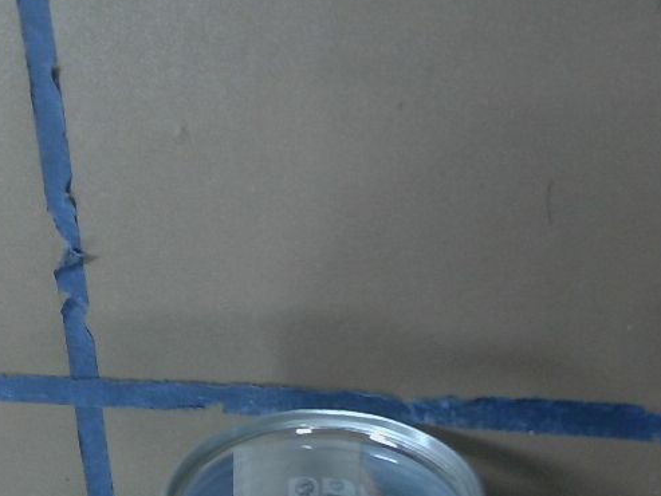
### Estimate how far the spot at pixel [345, 193] lies from the spot at pixel [629, 219] in the physical scene.
7.1 cm

### Along the viewing direction, how far away is the spot at pixel [149, 134]?
17.7 cm

### Ranking the spot at pixel [541, 134] and the spot at pixel [15, 268] by distance from the camera, which comes out farther?
the spot at pixel [15, 268]

### In this picture, how far from the camera is the spot at pixel [345, 193]?
17.0 cm

### How far is the spot at pixel [476, 342] from the spot at pixel [541, 134]?
5.7 cm

### From where this photo was taken, how far away is the spot at pixel [656, 263]?
15.8 cm

### Quick one: depth of the spot at pixel [629, 219]?
15.7 cm

### distance from camera to the spot at pixel [476, 342]?
17.1 cm

